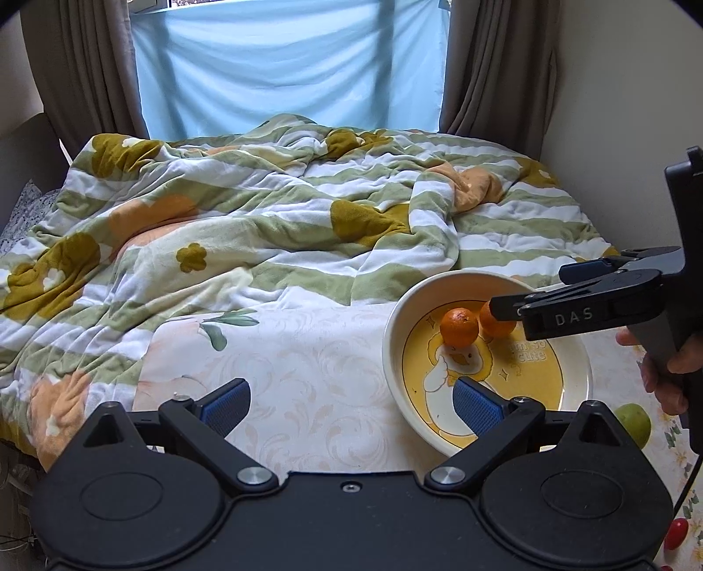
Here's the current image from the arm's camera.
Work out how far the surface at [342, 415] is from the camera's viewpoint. 254 millimetres.
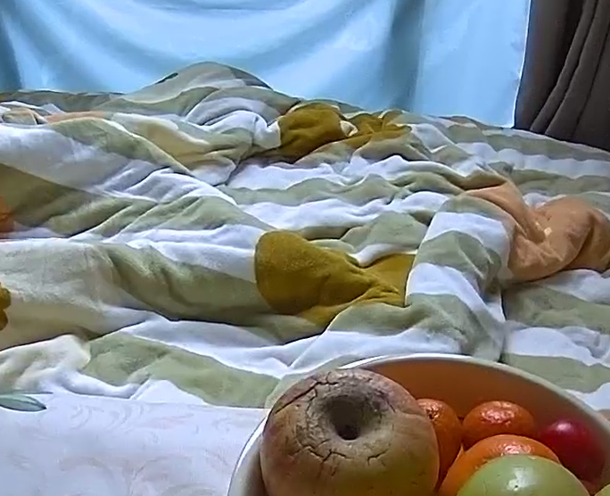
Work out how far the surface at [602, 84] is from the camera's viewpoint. 1267 millimetres.
